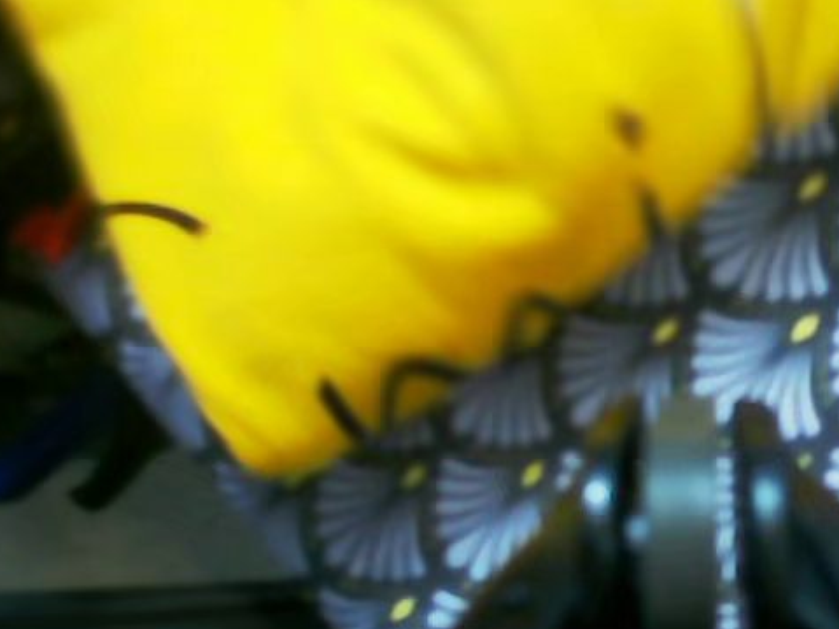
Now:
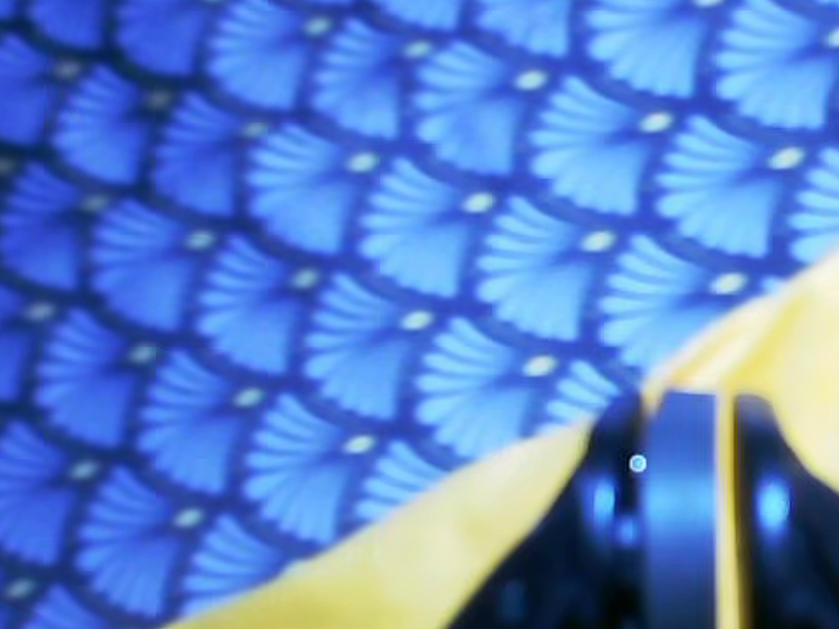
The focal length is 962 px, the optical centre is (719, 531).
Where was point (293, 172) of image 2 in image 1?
out of view
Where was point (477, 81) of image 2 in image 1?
out of view
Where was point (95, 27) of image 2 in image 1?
out of view
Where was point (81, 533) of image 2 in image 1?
out of view
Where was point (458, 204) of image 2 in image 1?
out of view
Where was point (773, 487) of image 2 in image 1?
on the gripper
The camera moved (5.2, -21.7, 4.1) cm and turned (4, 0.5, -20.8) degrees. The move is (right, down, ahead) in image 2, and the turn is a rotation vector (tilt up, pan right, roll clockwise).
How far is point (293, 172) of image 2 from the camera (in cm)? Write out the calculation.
Match in image 1: out of view, so can't triangulate
Depth by eye ≈ 20.2 cm
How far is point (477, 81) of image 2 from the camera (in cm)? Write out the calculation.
Match in image 1: out of view, so can't triangulate
Depth by eye ≈ 19.8 cm
